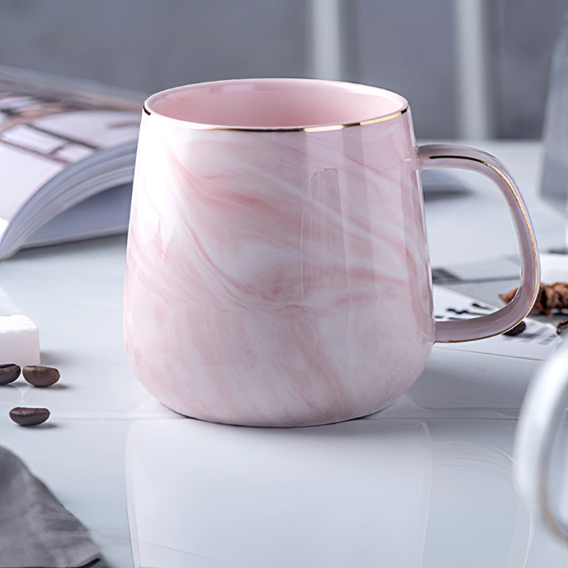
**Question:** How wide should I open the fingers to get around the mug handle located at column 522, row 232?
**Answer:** Approximately 4.0 centimeters.

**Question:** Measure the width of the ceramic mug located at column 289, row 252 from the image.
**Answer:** Approximately 10.0 centimeters.

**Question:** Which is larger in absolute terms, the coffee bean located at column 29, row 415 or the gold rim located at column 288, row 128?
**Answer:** The gold rim.

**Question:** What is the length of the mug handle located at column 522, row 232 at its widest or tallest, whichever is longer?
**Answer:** Approximately 5.6 centimeters.

